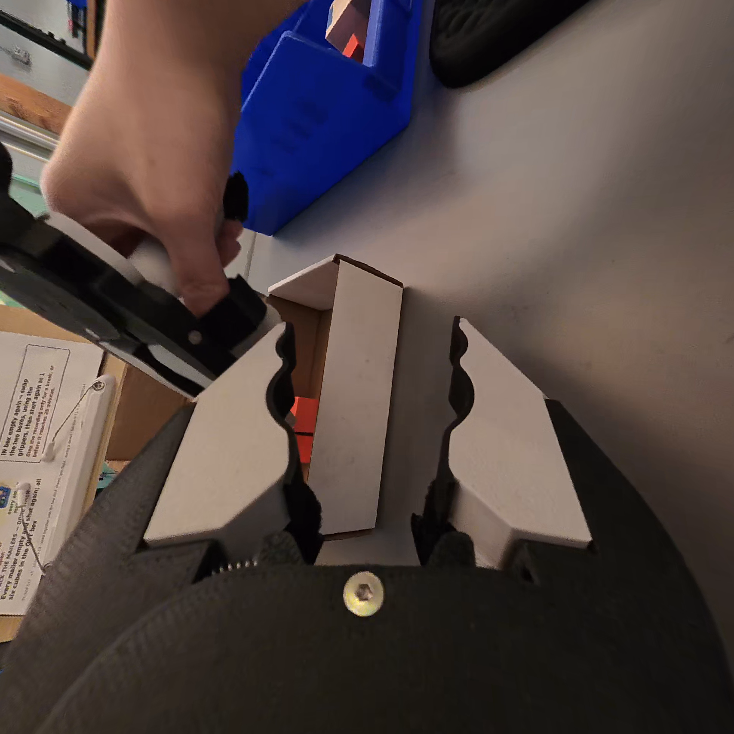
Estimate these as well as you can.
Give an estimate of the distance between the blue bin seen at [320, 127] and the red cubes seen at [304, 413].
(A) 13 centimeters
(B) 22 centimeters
(B)
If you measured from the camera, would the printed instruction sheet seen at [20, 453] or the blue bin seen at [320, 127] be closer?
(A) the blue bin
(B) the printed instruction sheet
(A)
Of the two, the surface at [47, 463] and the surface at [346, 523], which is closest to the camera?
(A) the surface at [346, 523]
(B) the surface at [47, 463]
(A)
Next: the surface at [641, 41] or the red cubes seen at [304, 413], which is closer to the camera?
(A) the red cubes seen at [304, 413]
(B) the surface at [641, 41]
(B)
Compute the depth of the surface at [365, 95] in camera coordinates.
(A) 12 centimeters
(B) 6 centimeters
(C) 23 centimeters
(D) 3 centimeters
(C)
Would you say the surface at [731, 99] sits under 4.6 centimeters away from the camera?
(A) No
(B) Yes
(A)
